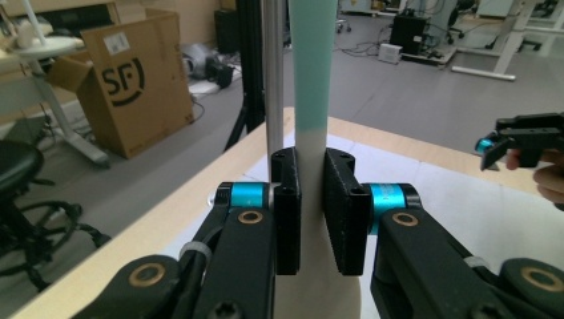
Range to pixel (354, 112)?

2.06m.

Along the viewing direction, how far away is pixel (338, 96)?

2.29m.

Estimate the camera's range to the utensil at (310, 100).

0.09m.

What margin of depth does pixel (484, 59) have over pixel (3, 230)?

1.99m.

Please tell me the depth of pixel (452, 89) as seen from the camera.

2.38m.

